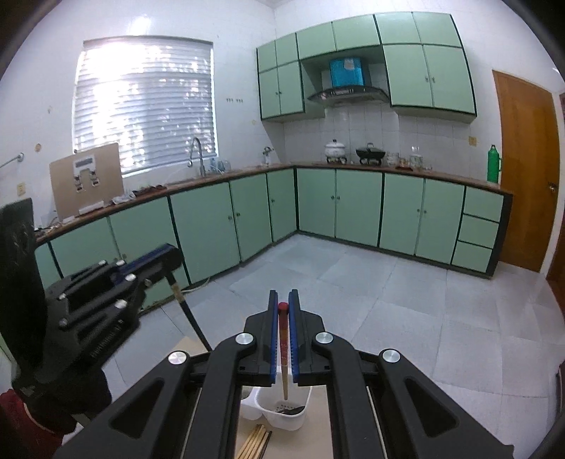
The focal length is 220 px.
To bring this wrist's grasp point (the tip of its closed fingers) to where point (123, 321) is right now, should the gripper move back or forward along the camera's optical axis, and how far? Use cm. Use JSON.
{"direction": "back", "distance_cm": 4.2}

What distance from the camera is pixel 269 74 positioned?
200.7 centimetres

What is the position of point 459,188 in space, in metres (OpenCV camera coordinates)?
(1.368, -0.403, 1.229)

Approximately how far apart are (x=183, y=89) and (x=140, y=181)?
0.973 m

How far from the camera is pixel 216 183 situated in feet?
4.905

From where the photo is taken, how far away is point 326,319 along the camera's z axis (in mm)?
1213

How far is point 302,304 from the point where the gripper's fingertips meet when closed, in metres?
1.301

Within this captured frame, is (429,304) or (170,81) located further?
(170,81)

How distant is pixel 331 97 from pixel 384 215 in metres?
1.252

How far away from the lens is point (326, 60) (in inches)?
66.29

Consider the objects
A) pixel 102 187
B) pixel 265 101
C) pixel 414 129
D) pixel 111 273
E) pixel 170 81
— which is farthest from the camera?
pixel 265 101

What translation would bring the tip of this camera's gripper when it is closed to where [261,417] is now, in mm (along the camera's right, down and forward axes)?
(-41, 294, 173)

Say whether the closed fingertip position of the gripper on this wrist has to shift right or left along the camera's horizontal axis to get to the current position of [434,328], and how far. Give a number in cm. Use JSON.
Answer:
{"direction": "right", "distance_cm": 90.1}

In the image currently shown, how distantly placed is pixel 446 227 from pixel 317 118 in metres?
1.922

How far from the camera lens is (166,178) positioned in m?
1.679

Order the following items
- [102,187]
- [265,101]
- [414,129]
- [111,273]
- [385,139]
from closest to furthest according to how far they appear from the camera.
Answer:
[111,273], [102,187], [414,129], [385,139], [265,101]

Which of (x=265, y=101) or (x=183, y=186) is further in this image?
(x=265, y=101)

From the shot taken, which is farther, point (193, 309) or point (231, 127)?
point (231, 127)

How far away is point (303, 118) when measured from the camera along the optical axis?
2341mm

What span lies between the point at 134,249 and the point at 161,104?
4.311 feet

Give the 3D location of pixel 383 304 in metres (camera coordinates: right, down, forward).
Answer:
(0.661, 0.420, 1.268)

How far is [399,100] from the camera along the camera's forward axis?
1341mm

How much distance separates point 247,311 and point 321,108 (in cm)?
227.2

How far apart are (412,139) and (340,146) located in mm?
786

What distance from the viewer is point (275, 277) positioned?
5.535 ft

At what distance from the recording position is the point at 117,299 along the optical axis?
0.101 meters

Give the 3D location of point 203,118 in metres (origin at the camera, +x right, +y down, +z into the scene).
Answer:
(-0.789, -1.206, 1.803)
